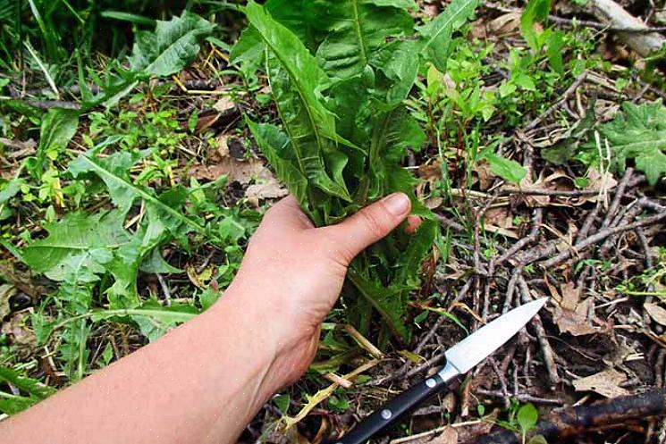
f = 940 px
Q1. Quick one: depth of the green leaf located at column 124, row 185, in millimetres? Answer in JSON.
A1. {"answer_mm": 752}

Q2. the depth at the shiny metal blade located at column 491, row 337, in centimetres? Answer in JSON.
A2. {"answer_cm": 65.2}

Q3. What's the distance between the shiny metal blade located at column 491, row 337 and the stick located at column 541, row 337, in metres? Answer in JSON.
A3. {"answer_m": 0.046}

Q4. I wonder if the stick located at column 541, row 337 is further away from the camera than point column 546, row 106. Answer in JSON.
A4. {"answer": false}

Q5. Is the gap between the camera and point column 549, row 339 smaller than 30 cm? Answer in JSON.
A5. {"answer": false}

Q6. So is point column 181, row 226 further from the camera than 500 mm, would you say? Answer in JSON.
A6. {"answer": true}

